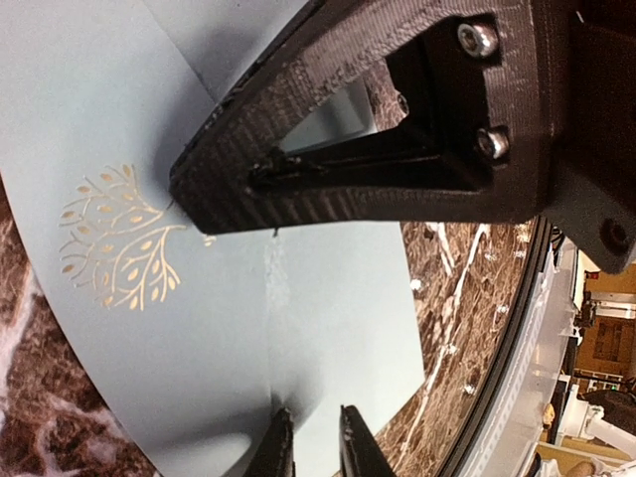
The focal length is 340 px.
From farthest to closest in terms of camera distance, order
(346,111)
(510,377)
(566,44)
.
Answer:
(510,377), (346,111), (566,44)

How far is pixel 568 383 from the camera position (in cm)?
60.6

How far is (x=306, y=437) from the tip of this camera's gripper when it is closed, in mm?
20

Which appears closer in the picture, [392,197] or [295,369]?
[392,197]

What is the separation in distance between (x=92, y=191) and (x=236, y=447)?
77 mm

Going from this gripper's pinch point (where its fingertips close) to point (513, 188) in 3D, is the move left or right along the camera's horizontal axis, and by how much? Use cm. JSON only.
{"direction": "right", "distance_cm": 3.9}

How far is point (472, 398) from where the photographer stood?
7.88 inches

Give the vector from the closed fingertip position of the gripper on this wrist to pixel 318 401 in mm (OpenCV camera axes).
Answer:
(0, -1, 11)

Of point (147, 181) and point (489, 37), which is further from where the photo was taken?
point (147, 181)

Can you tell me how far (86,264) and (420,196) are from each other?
0.070m

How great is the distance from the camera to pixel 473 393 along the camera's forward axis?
0.200 meters

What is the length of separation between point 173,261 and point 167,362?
24 millimetres

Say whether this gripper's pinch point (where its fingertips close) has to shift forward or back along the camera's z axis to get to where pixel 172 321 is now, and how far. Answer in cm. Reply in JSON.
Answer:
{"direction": "back", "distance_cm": 1.9}

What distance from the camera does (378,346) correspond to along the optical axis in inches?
4.80

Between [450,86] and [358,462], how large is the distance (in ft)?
0.256

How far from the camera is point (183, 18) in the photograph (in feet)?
0.230

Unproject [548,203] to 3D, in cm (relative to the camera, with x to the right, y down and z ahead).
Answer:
(5.5, -0.8, 6.5)

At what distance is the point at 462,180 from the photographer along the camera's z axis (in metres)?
0.066

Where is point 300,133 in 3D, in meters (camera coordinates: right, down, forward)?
(-0.003, -0.031, 0.095)

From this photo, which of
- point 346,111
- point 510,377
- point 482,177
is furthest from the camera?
point 510,377

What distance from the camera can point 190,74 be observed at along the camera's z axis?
73 millimetres

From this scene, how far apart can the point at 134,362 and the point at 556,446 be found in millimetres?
1172

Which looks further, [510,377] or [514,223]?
[510,377]

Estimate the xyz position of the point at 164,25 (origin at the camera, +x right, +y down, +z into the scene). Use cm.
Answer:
(-3.6, -5.3, 6.7)

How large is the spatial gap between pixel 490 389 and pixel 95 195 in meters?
0.277

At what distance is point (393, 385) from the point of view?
0.131m

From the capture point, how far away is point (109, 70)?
61mm
